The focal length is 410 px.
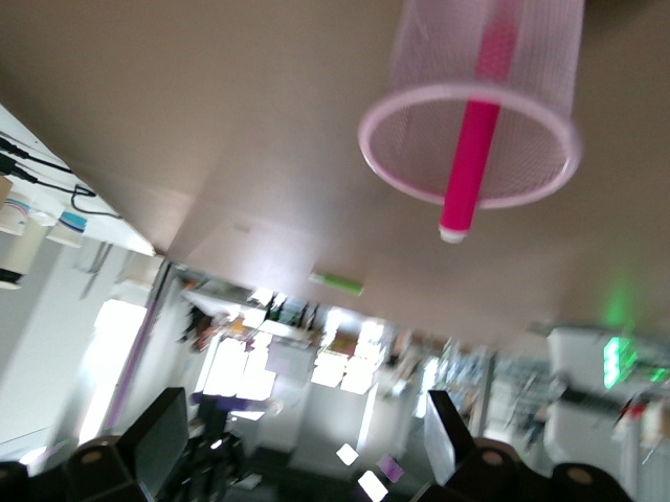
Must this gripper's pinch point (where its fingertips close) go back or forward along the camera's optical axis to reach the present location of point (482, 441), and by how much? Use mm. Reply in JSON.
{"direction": "back", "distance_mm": 39}

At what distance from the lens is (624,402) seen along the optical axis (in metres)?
0.693

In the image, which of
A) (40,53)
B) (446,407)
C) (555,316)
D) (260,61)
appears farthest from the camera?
(555,316)

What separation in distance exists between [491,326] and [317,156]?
2.385 ft

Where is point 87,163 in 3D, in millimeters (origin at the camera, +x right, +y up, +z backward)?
(-373, 133, -599)

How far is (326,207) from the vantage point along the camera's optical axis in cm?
52.1

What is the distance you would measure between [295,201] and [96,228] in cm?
79.4

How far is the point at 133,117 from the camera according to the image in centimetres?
42.1

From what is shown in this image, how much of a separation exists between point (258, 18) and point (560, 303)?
61.0 centimetres

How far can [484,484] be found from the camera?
9.5 centimetres

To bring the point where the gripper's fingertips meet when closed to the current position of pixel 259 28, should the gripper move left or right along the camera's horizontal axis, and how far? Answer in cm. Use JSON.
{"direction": "left", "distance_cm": 4.0}

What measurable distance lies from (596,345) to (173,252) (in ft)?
3.308

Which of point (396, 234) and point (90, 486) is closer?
point (90, 486)

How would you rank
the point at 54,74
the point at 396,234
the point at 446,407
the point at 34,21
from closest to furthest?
the point at 446,407
the point at 34,21
the point at 54,74
the point at 396,234

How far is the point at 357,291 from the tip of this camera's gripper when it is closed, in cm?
77.6

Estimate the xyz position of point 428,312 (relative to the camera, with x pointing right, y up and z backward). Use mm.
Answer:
(221, -145, -985)

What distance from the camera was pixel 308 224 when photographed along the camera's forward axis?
59.8cm

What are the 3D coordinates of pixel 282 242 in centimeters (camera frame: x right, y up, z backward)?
(-9.9, 1.9, -72.8)

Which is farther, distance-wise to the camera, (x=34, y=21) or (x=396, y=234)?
(x=396, y=234)

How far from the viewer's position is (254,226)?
67.8 cm

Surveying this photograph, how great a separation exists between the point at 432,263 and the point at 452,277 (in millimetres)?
67

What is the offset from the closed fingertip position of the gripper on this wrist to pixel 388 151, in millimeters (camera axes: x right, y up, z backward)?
(36, 109, -33)

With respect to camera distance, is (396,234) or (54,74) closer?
(54,74)

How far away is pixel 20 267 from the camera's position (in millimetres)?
1160

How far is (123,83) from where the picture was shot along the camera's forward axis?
365 millimetres

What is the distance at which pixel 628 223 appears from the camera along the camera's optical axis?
36.5cm

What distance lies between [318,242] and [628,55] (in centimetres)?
50.2
